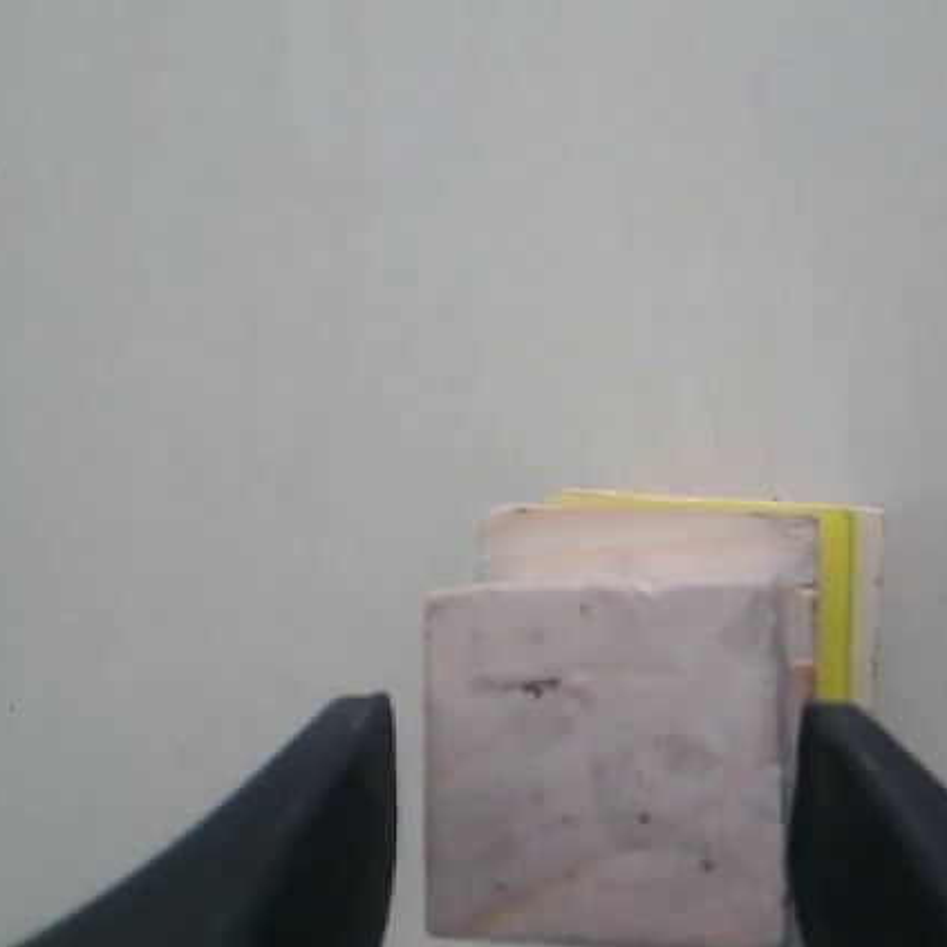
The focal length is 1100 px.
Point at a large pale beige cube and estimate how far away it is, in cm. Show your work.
Pixel: (605, 715)
Endpoints: (607, 583), (607, 943)
Apparent size = 943 - 583 = 360 px
Actual size ≈ 3.7 cm
Depth = focal length · actual size / apparent size = 1100 · 3.7 / 360 = 11.3 cm
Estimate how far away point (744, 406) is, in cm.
34.6
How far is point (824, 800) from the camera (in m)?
0.11
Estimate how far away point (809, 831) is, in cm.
11.1
